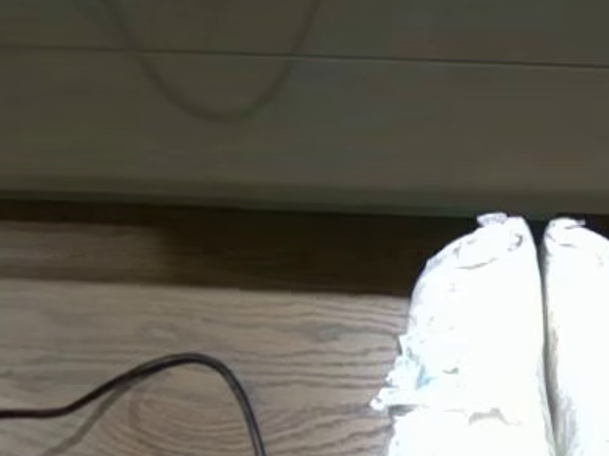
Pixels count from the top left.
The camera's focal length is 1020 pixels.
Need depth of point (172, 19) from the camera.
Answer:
approximately 62.5 cm
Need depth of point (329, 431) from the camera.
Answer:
approximately 89.5 cm
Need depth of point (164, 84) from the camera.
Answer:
approximately 69.9 cm
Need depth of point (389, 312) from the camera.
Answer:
approximately 92.2 cm
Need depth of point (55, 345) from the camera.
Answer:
approximately 96.3 cm
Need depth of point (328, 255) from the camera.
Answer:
approximately 95.5 cm
